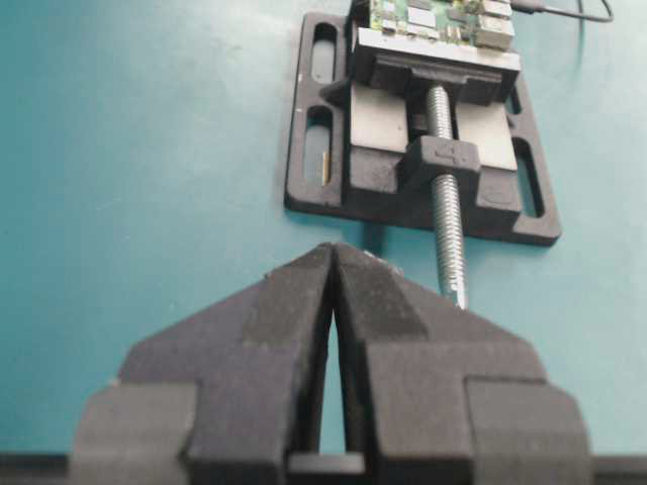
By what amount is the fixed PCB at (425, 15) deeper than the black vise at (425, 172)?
approximately 80 mm
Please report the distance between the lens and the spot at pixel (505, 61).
approximately 400 mm
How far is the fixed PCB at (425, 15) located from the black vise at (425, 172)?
approximately 137 mm
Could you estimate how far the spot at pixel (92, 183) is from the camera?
approximately 355 mm
